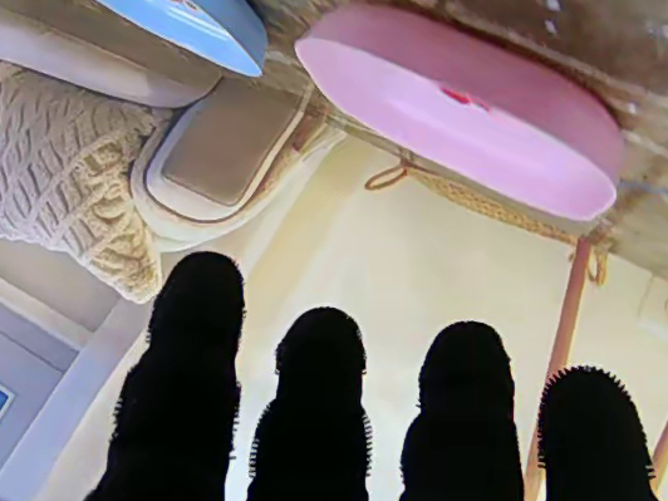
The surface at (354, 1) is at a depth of 251 mm.
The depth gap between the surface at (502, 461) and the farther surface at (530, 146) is 176 mm.
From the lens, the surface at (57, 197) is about 599 mm away.
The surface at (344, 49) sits 245 mm from the camera.
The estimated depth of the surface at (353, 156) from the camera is 615 mm.
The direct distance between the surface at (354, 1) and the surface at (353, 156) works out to 364 mm.
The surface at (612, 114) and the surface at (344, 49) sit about 94 mm from each other.
